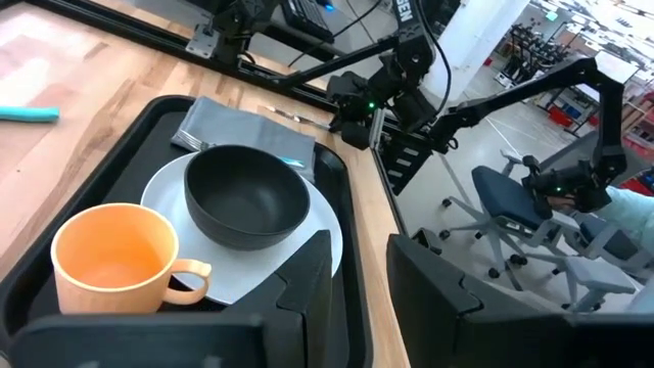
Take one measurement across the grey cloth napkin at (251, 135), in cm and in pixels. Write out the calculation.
Real size ≈ 22.8 cm
Edges: (188, 111), (312, 159)
Size in the image = √((312 - 188)² + (159 - 111)²) = 133 px
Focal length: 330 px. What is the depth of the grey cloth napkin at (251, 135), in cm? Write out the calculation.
Depth = focal length · real size / size in the image = 330 · 22.8 / 133 = 56.6 cm
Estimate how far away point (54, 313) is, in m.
0.289
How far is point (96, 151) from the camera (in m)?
0.443
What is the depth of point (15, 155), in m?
0.382
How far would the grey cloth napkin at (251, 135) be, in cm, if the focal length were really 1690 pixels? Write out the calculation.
Depth = focal length · real size / size in the image = 1690 · 22.8 / 133 = 289.7 cm
